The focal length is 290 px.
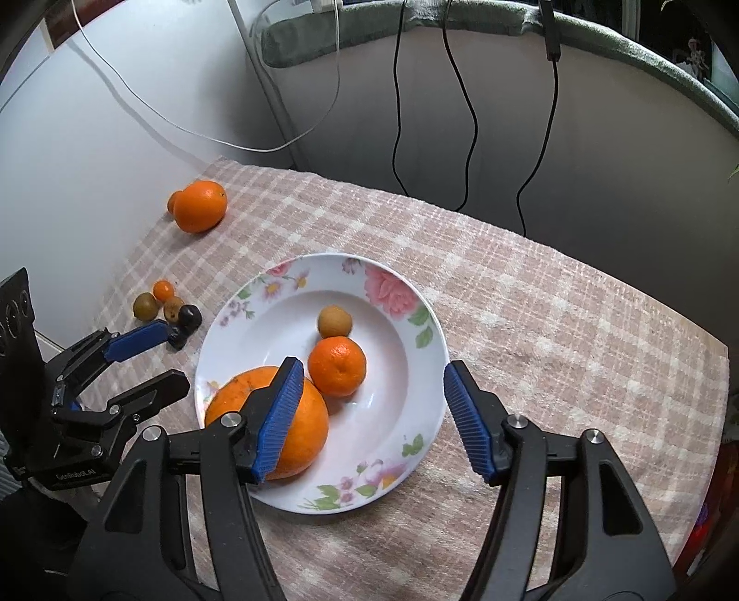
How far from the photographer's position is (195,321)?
0.24 meters

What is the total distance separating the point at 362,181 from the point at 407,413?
17.49 inches

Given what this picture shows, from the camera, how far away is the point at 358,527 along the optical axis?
13.4cm

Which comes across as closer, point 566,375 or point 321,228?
point 566,375

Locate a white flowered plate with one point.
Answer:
(415, 287)

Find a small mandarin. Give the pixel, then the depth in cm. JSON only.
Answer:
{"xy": [336, 366], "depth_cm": 16.1}

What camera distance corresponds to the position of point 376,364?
0.616ft

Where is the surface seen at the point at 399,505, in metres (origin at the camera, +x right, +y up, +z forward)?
(0.018, -0.134, 0.142)

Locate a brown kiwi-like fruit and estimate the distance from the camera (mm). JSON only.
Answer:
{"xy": [334, 321], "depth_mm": 188}

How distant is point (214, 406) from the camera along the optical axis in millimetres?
130

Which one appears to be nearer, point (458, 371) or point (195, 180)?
point (458, 371)

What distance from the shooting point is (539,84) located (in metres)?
0.19

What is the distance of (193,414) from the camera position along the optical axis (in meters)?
0.19

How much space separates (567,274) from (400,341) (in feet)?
0.51

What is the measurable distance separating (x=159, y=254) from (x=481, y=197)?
469 millimetres

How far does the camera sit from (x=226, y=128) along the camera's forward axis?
0.41 m

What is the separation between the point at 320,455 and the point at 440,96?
1.239 feet

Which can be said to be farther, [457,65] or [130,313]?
[130,313]

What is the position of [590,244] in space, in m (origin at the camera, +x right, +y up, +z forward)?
(0.297, 0.064, 0.297)

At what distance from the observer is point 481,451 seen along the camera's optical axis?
0.227 feet
